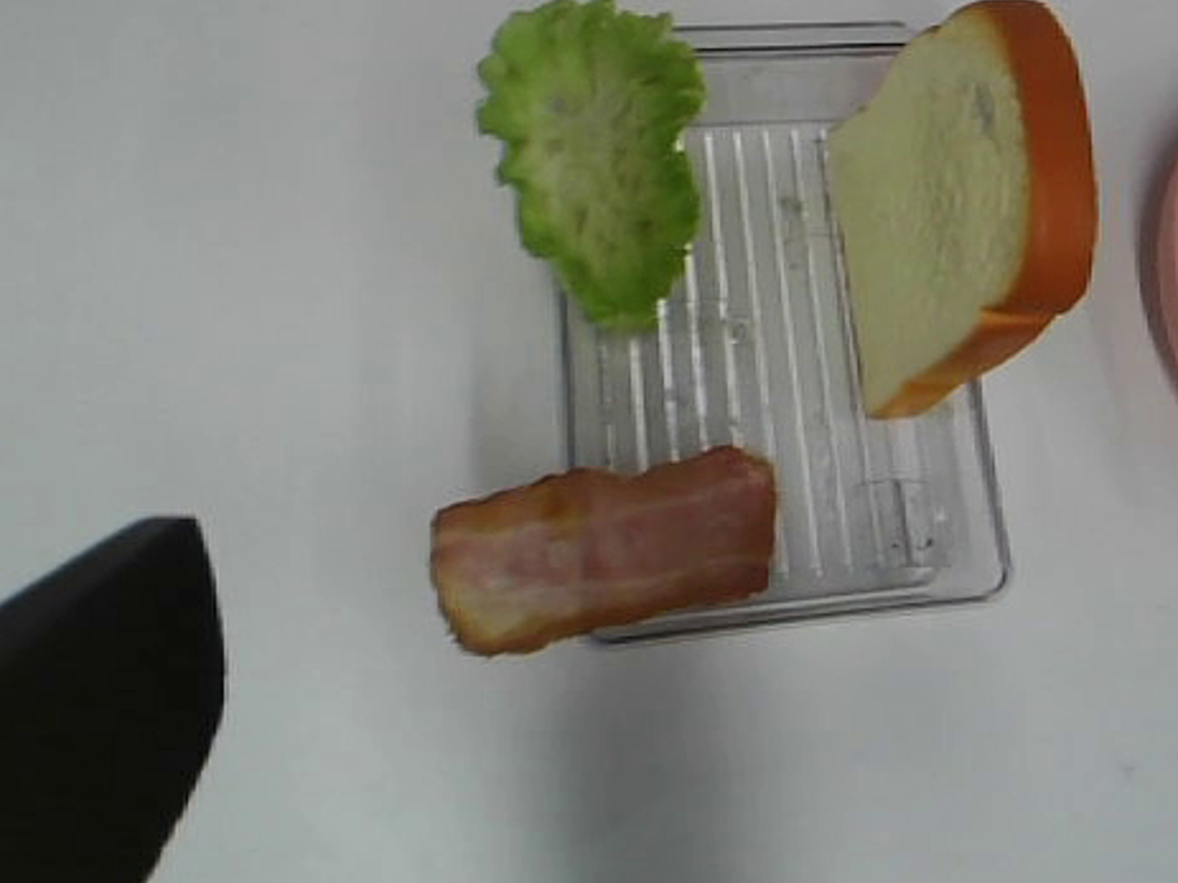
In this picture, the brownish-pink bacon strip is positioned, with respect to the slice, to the left.
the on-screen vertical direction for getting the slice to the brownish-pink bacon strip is down
